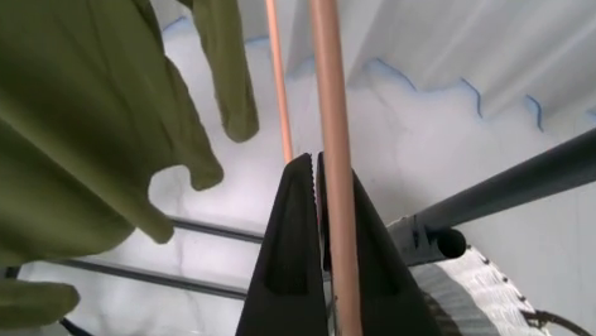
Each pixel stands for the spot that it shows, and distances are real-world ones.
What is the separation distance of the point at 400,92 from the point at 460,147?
24.3 cm

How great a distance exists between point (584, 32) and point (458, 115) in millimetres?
399

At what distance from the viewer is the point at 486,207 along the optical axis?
26.7 centimetres

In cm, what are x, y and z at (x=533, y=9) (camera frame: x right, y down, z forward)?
(51.7, -34.8, 91.3)

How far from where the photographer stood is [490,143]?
4.141ft

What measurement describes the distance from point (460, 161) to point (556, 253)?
379 mm

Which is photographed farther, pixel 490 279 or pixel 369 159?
pixel 369 159

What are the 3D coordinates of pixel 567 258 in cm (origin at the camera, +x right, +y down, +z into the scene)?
(78.1, 26.2, 118.9)

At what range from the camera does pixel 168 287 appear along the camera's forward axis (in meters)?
0.996

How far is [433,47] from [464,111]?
0.282m

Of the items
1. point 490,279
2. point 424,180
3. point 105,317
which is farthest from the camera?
point 424,180

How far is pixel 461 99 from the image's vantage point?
1293mm

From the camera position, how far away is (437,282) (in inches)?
32.53

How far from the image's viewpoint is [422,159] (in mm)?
1210

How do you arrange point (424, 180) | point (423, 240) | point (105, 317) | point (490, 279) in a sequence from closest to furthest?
1. point (423, 240)
2. point (490, 279)
3. point (105, 317)
4. point (424, 180)

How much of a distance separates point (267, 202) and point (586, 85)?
3.022 ft

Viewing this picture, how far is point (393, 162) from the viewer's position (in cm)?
119.1

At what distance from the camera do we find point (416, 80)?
1247 mm

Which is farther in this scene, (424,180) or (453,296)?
(424,180)

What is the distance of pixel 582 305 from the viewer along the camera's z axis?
1.150 metres

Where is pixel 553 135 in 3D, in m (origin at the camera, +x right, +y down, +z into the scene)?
(0.798, -0.100, 1.292)

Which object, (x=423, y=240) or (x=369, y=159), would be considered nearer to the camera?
(x=423, y=240)

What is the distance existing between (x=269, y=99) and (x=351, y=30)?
298 mm
